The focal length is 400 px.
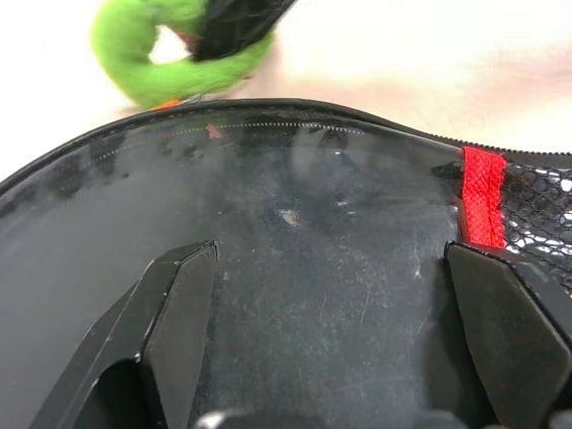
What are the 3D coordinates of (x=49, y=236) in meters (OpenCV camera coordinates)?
(-0.068, 0.006, 0.116)

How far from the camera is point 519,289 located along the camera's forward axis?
68 millimetres

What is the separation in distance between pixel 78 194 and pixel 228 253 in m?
0.053

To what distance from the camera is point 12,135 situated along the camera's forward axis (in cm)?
16.7

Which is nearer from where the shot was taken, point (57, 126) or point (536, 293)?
point (536, 293)

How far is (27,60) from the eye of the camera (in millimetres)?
203

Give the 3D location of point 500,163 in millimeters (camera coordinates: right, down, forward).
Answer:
(61, -15, 112)

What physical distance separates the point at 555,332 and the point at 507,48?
0.523 ft

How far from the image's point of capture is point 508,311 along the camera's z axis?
0.071 meters

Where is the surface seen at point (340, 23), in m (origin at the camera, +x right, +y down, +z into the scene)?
(0.027, -0.095, 0.200)

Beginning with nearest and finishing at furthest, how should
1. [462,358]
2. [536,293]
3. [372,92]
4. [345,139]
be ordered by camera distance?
[536,293] < [462,358] < [345,139] < [372,92]

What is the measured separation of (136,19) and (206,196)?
2.63 inches

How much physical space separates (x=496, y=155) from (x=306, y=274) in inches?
2.52

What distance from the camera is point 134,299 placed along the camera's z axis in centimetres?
6.9

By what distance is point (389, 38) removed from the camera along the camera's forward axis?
188 mm

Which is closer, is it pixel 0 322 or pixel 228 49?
pixel 0 322

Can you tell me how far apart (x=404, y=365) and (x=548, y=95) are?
0.129m

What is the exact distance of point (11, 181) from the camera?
0.124m

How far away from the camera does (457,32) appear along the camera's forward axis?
0.187 meters

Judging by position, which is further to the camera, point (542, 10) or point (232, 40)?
point (542, 10)

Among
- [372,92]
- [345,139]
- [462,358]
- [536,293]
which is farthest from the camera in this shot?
[372,92]

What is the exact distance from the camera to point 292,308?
10.0 cm
